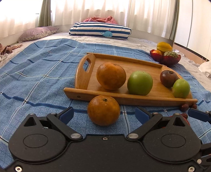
(1) Width of the orange at x=103, y=110 greater than 30 millimetres?
Solution: yes
(2) hey which is further back, the wooden tray at x=131, y=98 or the orange at x=103, y=110
Solution: the wooden tray
(3) Next, the distance between the wooden tray at x=131, y=98 and the orange at x=103, y=110. Answer in mm. A rough figure will do.
Solution: 76 millimetres
